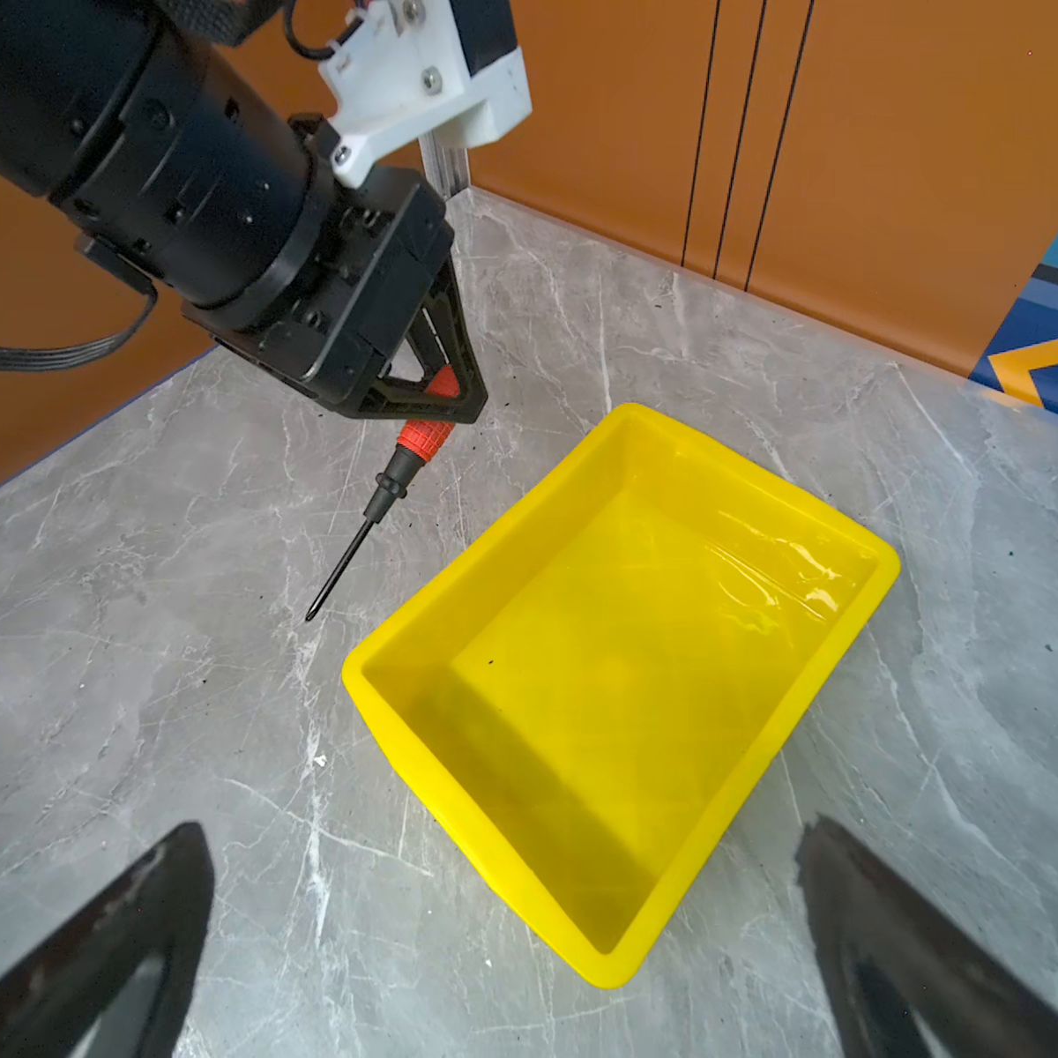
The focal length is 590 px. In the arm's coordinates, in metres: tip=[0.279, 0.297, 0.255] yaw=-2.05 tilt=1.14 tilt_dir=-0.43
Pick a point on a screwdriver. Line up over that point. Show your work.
Screwdriver: at (421, 438)
Going straight down, the gripper lands at: (552, 945)
Offset right in the image ≈ -0.041 m
Offset up in the image ≈ 0.162 m
Image right, in the arm's axes = (cos(yaw), sin(yaw)) = (cos(-2.05), sin(-2.05)) = (-0.461, -0.887)
Image up, in the arm's axes = (-sin(yaw), cos(yaw)) = (0.887, -0.461)
Move = offset right · image right + offset up · image up = -0.041 · (-0.461, -0.887) + 0.162 · (0.887, -0.461) = (0.163, -0.038) m
New position = tip + move = (0.279, 0.297) + (0.163, -0.038) = (0.442, 0.259) m
Distance to move = √(0.163² + (-0.038)²) = 0.167 m
Lined up already (within 0.02 m)? 0.167 ≥ 0.02, so no
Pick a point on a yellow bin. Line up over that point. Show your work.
Yellow bin: at (586, 689)
Going straight down, the gripper lands at: (552, 945)
Offset right in the image ≈ 0.024 m
Offset up in the image ≈ 0.124 m
Image right, in the arm's axes = (cos(yaw), sin(yaw)) = (cos(-2.05), sin(-2.05)) = (-0.461, -0.887)
Image up, in the arm's axes = (-sin(yaw), cos(yaw)) = (0.887, -0.461)
Move = offset right · image right + offset up · image up = 0.024 · (-0.461, -0.887) + 0.124 · (0.887, -0.461) = (0.099, -0.078) m
New position = tip + move = (0.279, 0.297) + (0.099, -0.078) = (0.378, 0.219) m
Distance to move = √(0.099² + (-0.078)²) = 0.126 m
Lined up already (within 0.02 m)? 0.126 ≥ 0.02, so no
